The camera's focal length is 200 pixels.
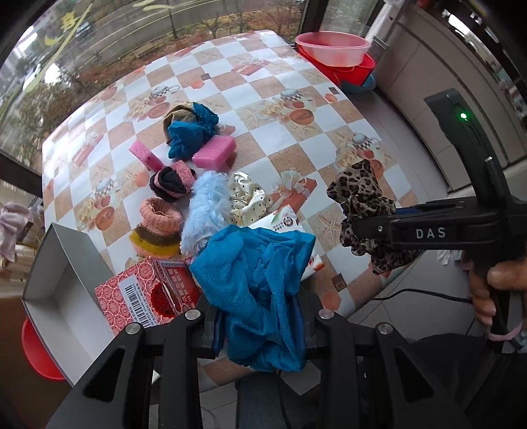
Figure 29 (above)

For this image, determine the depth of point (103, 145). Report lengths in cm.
about 31.8 centimetres

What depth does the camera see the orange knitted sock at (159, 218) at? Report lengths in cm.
about 25.2 centimetres

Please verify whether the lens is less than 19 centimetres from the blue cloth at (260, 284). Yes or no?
yes

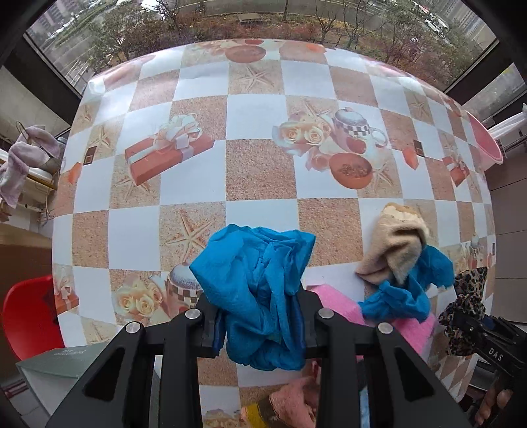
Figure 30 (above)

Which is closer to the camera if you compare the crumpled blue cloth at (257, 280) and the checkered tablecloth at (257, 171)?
the crumpled blue cloth

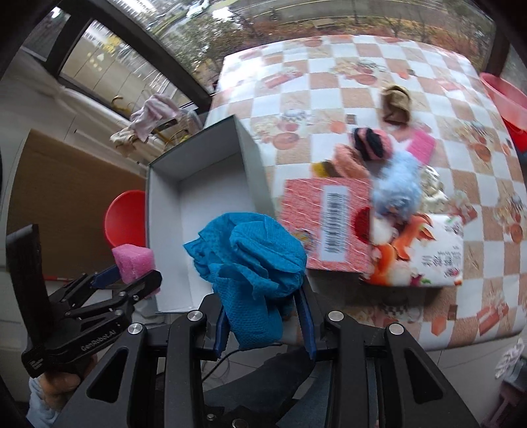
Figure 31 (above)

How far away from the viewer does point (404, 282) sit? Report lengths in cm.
about 19.2 centimetres

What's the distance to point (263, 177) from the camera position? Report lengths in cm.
about 33.6 centimetres

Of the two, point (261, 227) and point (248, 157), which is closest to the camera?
point (261, 227)

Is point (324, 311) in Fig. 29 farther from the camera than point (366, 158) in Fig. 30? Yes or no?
no

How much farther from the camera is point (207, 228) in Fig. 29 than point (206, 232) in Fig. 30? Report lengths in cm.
3.0 centimetres

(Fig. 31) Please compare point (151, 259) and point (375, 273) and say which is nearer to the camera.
point (151, 259)

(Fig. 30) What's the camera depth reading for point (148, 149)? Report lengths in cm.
about 17.9 centimetres

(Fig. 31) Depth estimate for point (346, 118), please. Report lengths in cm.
about 32.2 centimetres

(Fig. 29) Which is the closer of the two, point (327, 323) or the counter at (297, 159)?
point (327, 323)

